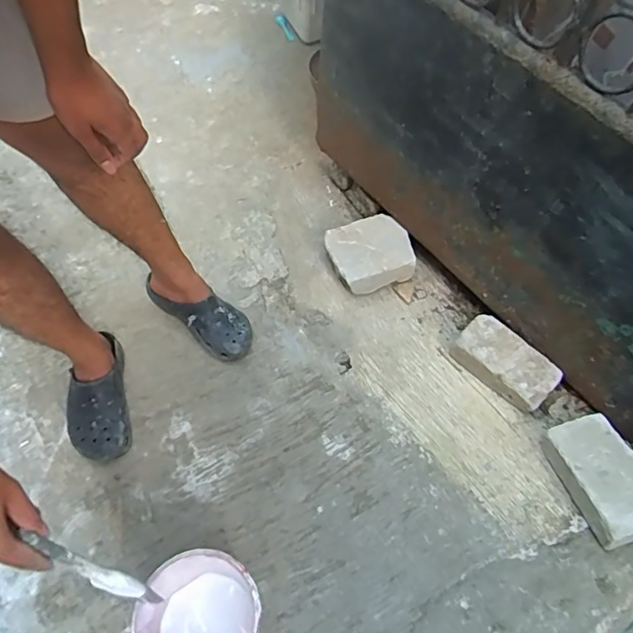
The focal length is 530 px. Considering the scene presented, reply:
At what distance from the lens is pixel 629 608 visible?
0.852 metres

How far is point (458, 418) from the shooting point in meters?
1.027

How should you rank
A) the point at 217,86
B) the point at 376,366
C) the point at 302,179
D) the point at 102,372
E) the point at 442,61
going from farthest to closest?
the point at 217,86, the point at 302,179, the point at 376,366, the point at 102,372, the point at 442,61

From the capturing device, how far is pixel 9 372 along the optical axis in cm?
104.0

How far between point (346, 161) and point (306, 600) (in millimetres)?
866

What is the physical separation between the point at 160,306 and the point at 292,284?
0.285 meters

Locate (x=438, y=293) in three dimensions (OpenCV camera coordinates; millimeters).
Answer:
(266, -50, 1172)

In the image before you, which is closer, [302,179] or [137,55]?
[302,179]

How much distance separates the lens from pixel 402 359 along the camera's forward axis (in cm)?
109.5

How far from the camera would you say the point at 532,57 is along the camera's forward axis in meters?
0.715

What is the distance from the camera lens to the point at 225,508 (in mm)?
928

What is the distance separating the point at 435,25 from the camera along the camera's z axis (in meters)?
0.801

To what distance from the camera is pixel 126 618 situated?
83.2cm

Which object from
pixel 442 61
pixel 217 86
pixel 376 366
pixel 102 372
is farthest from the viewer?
pixel 217 86

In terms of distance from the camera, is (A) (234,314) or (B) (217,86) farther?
(B) (217,86)

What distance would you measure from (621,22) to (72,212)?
3.721 ft

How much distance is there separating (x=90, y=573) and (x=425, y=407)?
26.04 inches

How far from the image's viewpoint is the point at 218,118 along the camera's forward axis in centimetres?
142.0

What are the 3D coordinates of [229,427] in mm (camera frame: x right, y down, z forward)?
(-165, 209, 1012)

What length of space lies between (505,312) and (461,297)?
128 millimetres

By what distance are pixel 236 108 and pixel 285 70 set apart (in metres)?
0.195

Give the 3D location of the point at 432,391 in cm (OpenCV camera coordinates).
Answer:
(23.1, 14.8, 106.0)

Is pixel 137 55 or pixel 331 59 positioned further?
pixel 137 55
